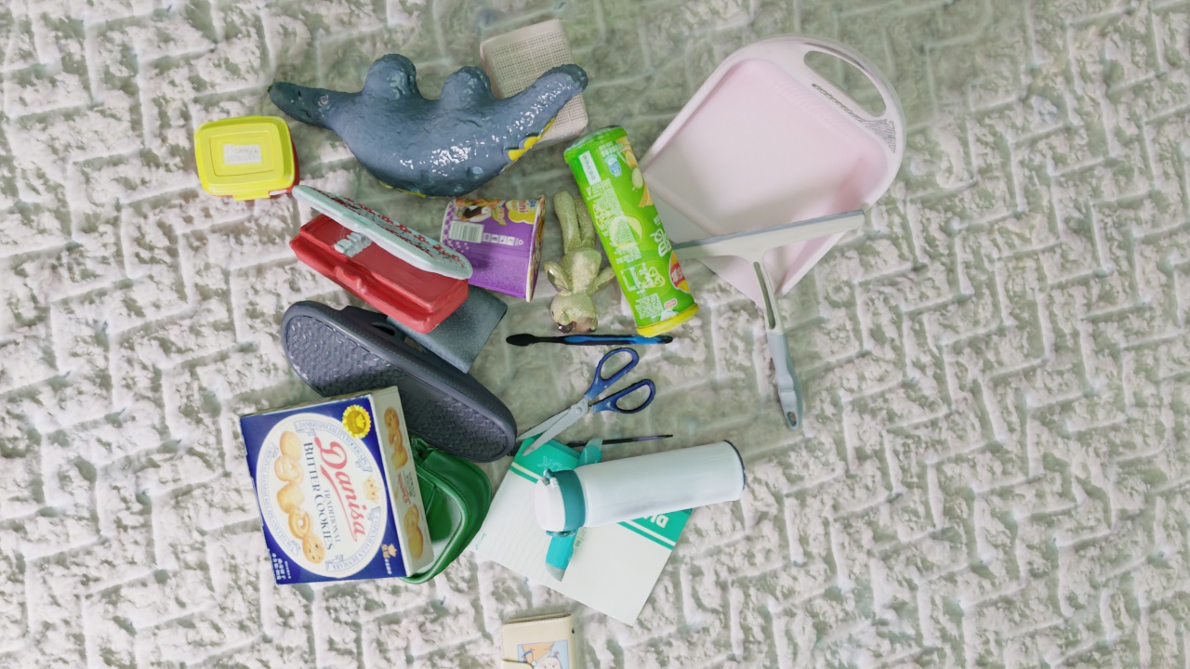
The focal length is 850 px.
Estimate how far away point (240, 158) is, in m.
0.828
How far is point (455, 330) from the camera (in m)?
0.881
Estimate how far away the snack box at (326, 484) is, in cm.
85.9
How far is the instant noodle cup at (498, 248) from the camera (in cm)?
89.4
